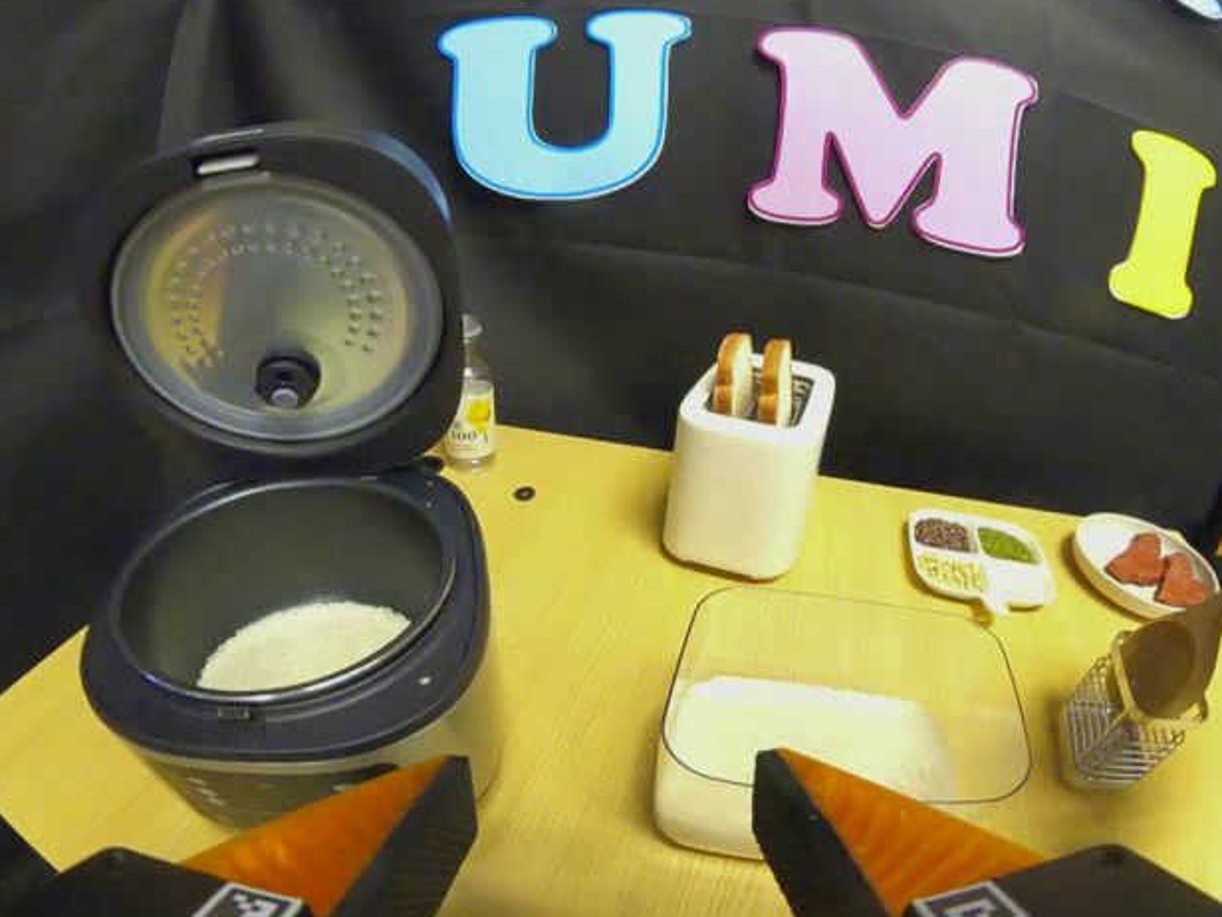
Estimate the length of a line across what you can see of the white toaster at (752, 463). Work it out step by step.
Real size ≈ 12.1 cm
Edge pixels: (676, 447), (815, 478)
Apparent size = sqrt((815 - 676)^2 + (478 - 447)^2) = 142 px
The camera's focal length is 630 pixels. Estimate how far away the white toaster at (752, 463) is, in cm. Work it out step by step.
Distance from the camera = focal length * real size / apparent size = 630 * 12.1 / 142 = 53.7 cm
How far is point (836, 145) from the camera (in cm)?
63.5
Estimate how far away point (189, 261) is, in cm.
27.5
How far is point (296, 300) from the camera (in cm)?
31.9
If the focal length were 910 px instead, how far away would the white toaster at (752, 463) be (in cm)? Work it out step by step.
Distance from the camera = focal length * real size / apparent size = 910 * 12.1 / 142 = 77.5 cm
